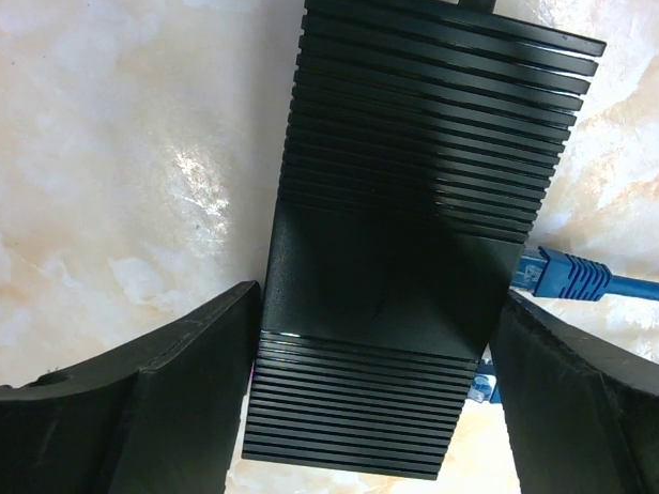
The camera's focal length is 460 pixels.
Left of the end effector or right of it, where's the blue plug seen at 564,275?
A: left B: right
B
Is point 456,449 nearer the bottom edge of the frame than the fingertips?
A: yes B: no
A
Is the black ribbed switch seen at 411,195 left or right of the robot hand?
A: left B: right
B
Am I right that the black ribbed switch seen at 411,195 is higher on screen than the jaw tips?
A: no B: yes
B
